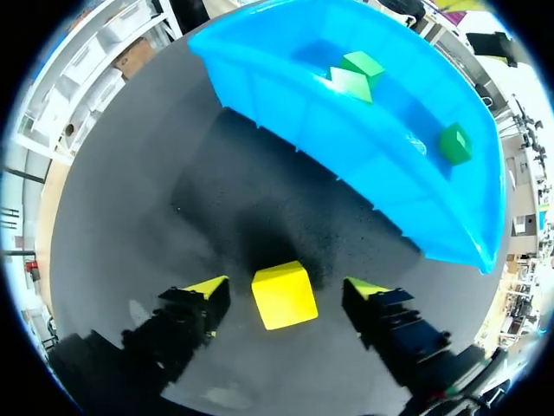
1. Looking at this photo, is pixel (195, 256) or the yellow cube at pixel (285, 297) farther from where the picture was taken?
pixel (195, 256)
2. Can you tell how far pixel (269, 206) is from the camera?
approximately 12.4 cm
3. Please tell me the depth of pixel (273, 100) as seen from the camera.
approximately 8.2 cm
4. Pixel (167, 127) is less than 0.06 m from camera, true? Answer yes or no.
no
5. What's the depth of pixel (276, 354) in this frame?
approximately 11.2 cm
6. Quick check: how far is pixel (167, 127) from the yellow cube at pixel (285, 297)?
approximately 16.4 cm
